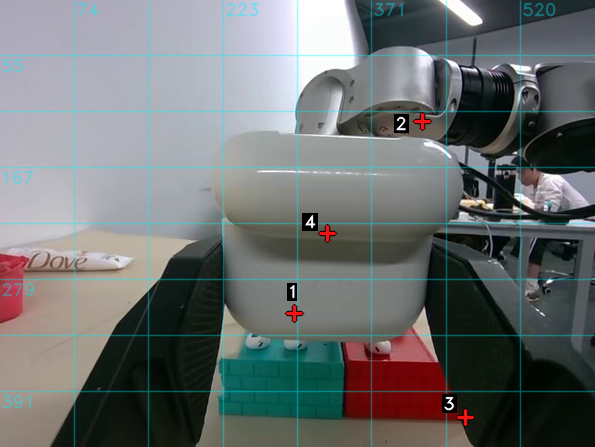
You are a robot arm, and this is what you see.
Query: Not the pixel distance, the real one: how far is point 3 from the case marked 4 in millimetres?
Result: 47 mm
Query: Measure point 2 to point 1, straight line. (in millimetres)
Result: 201 mm
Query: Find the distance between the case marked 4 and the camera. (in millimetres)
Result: 78 mm
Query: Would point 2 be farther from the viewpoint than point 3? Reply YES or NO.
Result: YES
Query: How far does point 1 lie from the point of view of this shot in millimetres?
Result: 87 mm
